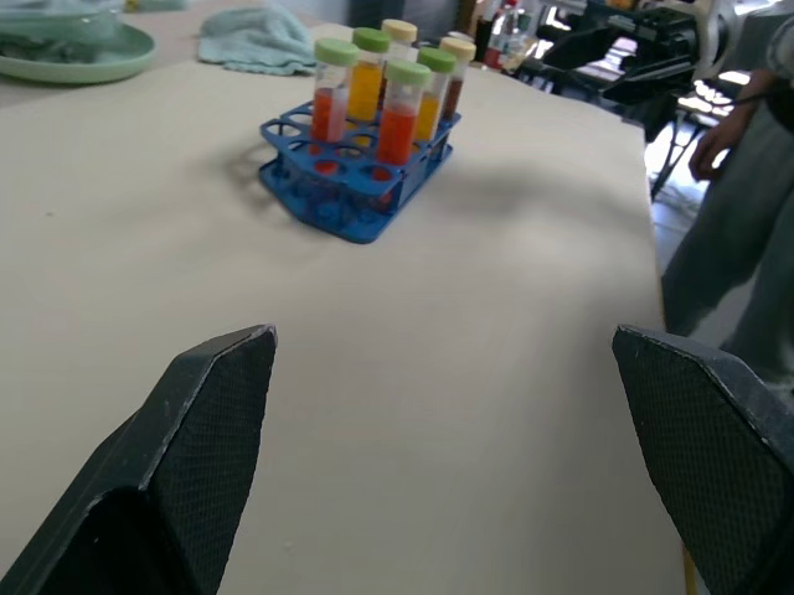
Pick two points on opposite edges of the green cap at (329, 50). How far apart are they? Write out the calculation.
True size ≈ 3.2 cm
Edge pixels: (315, 47), (356, 57)
Size in pixels = √((356 − 315)² + (57 − 47)²) = 42 px
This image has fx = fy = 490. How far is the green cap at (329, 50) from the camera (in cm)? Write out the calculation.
Distance = focal length × true size / size in pixels = 490 × 3.2 / 42 = 37.3 cm
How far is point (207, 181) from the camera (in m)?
0.408
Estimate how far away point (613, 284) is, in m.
0.418
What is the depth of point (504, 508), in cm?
23.5
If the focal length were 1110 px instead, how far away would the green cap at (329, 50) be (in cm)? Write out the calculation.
Distance = focal length × true size / size in pixels = 1110 × 3.2 / 42 = 84.6 cm
